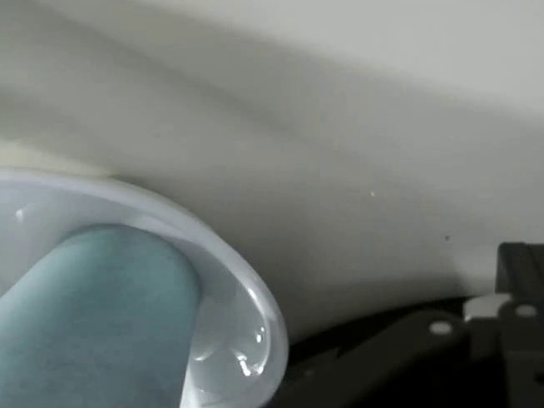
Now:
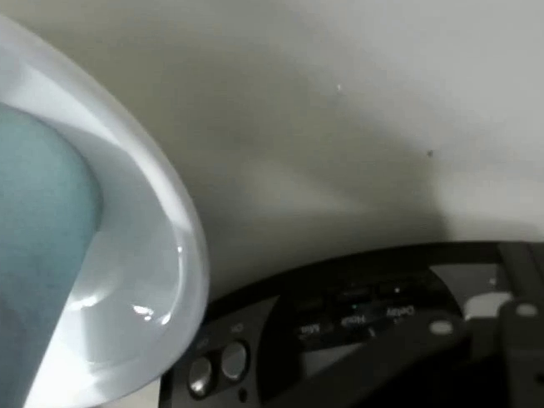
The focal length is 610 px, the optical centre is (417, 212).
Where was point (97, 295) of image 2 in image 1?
[206, 352]
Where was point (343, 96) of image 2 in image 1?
[379, 201]
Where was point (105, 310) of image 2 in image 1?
[211, 362]
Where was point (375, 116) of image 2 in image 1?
[404, 212]
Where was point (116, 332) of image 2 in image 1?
[220, 377]
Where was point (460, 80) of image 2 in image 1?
[467, 185]
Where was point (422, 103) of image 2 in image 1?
[439, 202]
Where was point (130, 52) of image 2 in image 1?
[220, 183]
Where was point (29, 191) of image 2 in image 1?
[160, 293]
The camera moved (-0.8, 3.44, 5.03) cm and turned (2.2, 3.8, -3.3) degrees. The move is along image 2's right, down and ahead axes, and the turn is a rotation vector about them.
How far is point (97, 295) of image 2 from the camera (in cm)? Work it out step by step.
Match in image 1: (206, 352)
Lens distortion: small
Without the rotation = (206, 352) rotated by (-2.2, -3.8, 3.3) degrees = (149, 367)
Parallax in y = 367 - 295 = 72 px
Pixels from centre = 367 - 212 = 155 px
Depth = (focal length · move down - pixels from centre · move ahead) / parallax = (610 · 3.44 - 155 · 5.03) / 72 = (2098.4 - 779.65) / 72 = 1318.75 / 72 = 18.3 cm
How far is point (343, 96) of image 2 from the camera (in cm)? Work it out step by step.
Match in image 1: (379, 201)
Lens distortion: small
Without the rotation = (379, 201) rotated by (-2.2, -3.8, 3.3) degrees = (338, 221)
Parallax in y = 221 - 96 = 125 px
Pixels from centre = 221 - 212 = 9 px
Depth = (focal length · move down - pixels from centre · move ahead) / parallax = (610 · 3.44 - 9 · 5.03) / 125 = (2098.4 - 45.27) / 125 = 2053.13 / 125 = 16.4 cm
